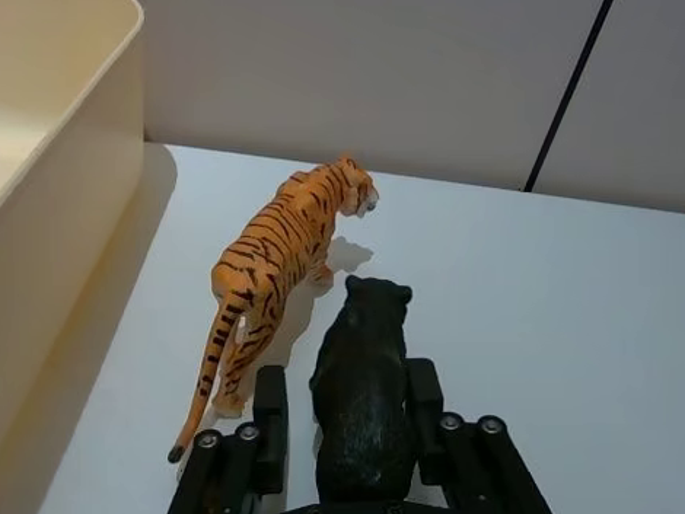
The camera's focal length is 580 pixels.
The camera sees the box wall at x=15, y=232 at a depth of 14 centimeters.
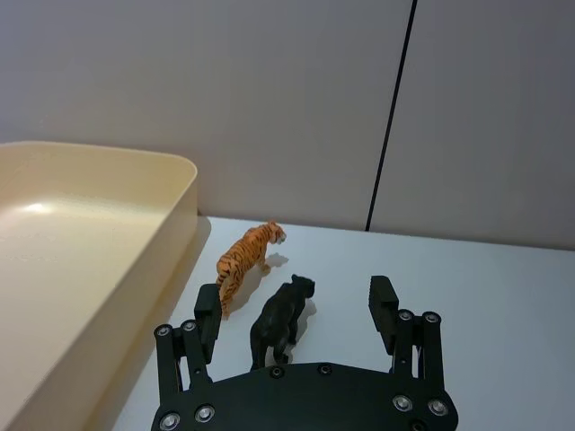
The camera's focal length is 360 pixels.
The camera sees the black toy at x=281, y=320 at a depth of 27 centimeters.
